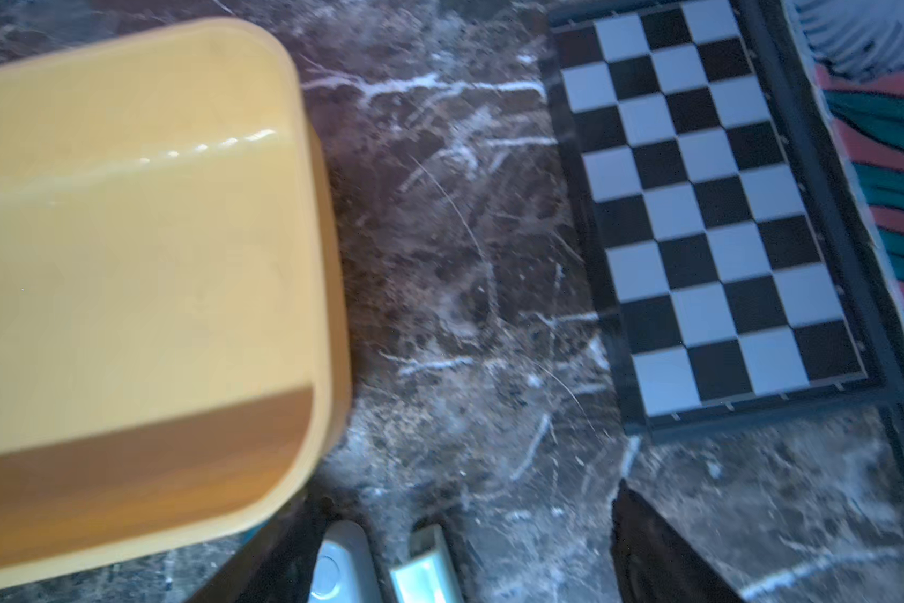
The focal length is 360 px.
Tell me the distance from the viewpoint to the chequered board at pixel (732, 303). Report lengths in cm. 19.1 cm
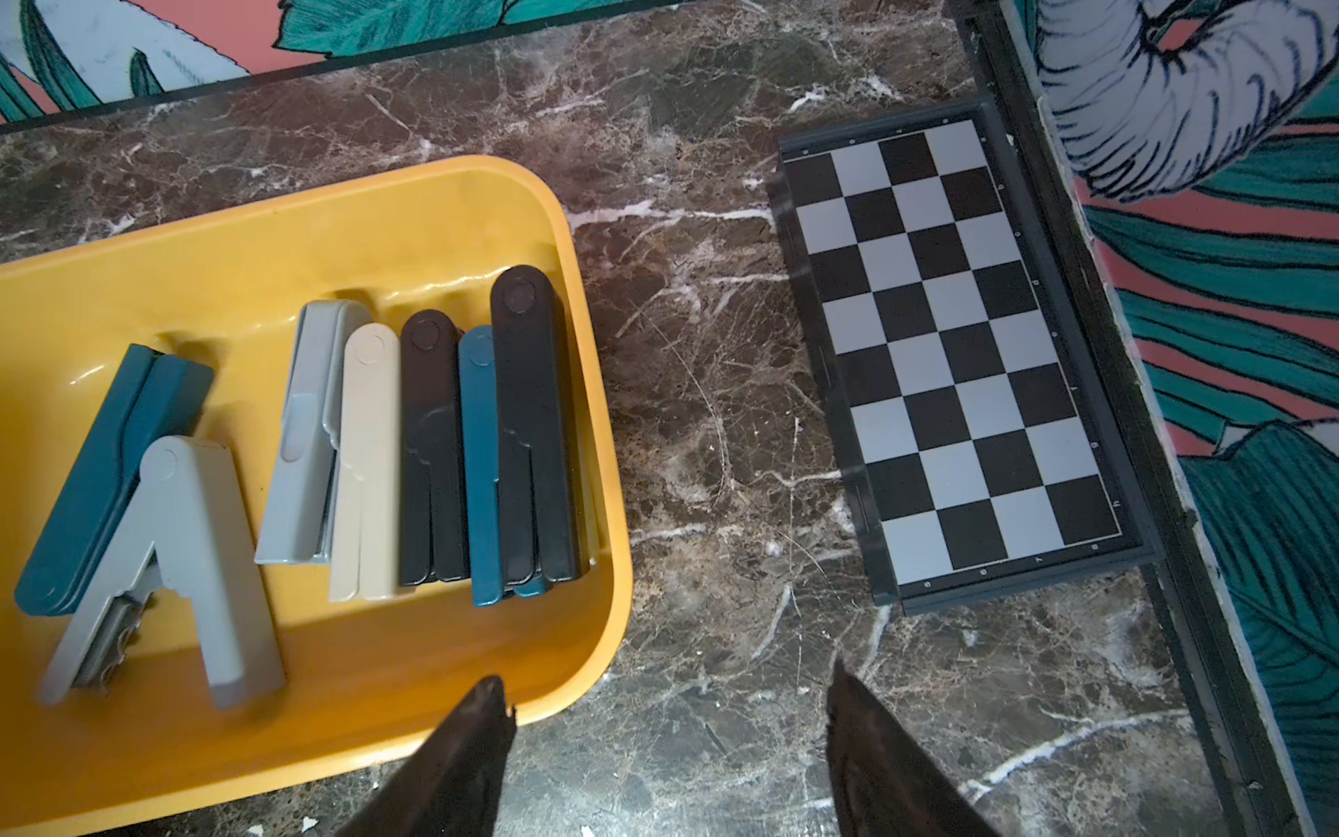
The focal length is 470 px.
Tell me the distance from the viewpoint to the chequered board at pixel (992, 486). Report lengths in cm. 23.3 cm
